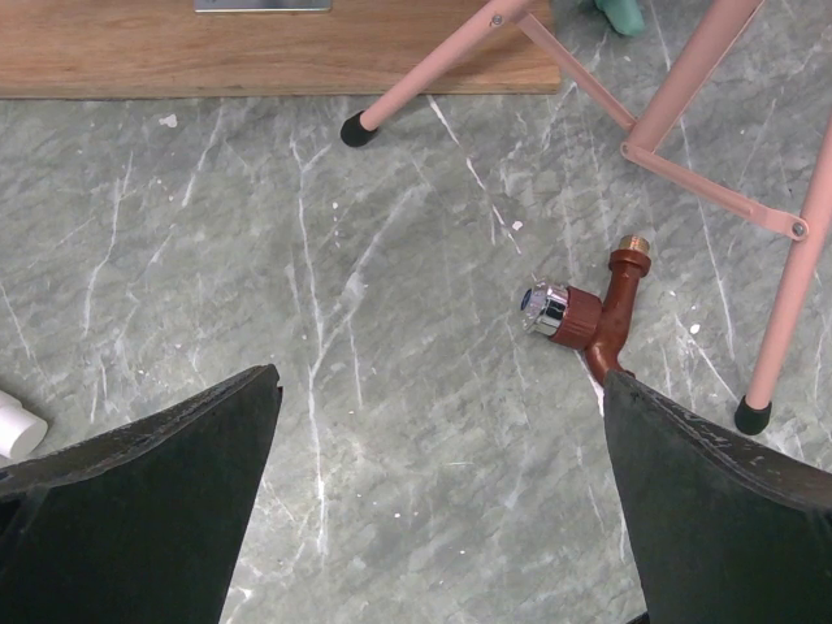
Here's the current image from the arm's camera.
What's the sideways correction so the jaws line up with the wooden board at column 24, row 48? Maybe 30.5 centimetres to the left.
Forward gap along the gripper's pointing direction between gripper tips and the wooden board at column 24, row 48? Estimated 30.9 centimetres.
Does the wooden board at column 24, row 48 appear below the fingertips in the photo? No.
